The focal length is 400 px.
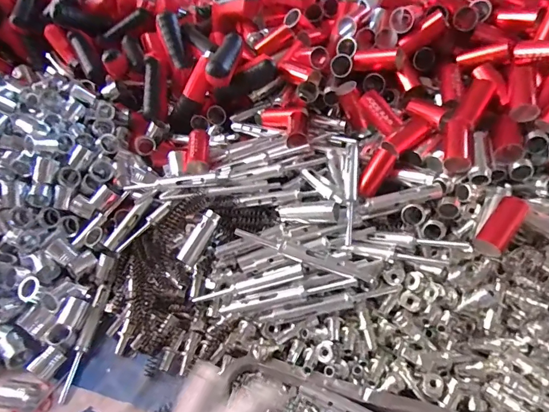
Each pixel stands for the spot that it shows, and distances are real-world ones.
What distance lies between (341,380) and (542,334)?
7.88 inches

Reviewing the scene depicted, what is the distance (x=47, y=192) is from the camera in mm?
556

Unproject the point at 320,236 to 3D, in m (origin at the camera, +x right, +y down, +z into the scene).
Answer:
(0.054, 0.036, 0.473)

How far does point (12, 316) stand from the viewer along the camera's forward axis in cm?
49.7

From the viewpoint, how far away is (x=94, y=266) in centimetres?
54.1

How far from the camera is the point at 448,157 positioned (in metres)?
0.469

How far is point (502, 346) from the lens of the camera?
398 millimetres

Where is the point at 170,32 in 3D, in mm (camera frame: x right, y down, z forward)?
(-175, -291, 676)

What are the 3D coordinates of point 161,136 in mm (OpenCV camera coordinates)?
(-184, -114, 655)

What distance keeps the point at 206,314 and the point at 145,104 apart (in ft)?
1.223

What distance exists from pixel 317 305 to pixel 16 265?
40.2 cm

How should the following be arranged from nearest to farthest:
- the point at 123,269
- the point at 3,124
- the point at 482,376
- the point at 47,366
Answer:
the point at 482,376 < the point at 47,366 < the point at 123,269 < the point at 3,124

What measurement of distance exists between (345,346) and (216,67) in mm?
402

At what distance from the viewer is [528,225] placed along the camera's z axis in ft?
1.482

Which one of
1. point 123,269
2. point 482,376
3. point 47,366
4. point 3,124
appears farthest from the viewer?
point 3,124

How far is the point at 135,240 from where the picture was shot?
53.8cm

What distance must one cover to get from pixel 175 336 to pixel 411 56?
48.4cm

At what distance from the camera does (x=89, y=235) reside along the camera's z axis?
0.556m

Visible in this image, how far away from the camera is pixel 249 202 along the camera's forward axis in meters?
0.514

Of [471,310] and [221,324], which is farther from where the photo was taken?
[221,324]

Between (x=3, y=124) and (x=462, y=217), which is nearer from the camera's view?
(x=462, y=217)

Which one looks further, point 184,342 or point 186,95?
point 186,95

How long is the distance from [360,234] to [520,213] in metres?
0.167
